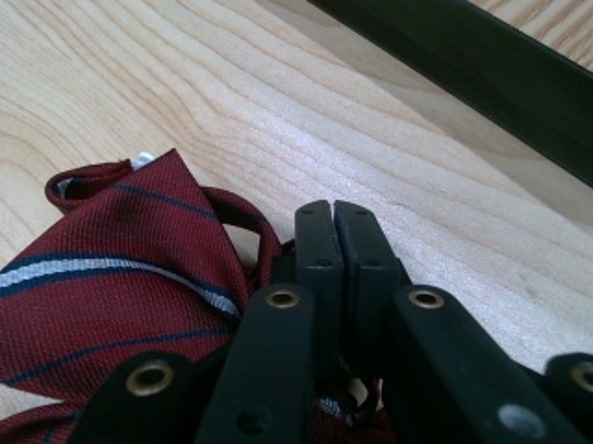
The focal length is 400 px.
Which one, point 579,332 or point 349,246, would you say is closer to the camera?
point 349,246

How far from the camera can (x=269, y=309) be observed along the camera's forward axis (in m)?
0.07

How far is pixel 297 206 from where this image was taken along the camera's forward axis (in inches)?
4.75

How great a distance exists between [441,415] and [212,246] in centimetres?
5.7

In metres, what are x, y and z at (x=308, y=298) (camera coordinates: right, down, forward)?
(0.002, 0.014, 0.071)

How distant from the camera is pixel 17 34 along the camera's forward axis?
0.511 ft

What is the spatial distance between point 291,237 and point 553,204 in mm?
79

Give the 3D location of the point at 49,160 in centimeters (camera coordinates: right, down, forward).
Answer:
(-8.1, -2.0, 13.2)

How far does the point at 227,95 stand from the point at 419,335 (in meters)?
0.11

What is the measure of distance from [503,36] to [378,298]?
79 mm

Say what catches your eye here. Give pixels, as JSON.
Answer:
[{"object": "striped red tie", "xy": [100, 278]}]

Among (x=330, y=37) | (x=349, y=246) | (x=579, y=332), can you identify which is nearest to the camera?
(x=349, y=246)

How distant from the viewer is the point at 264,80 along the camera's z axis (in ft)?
0.46

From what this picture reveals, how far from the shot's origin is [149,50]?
14.8 centimetres

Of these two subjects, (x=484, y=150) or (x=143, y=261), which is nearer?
(x=143, y=261)

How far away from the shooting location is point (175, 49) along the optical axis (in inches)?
5.84

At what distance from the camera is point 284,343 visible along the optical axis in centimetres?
6.2

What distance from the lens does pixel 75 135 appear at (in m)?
0.14
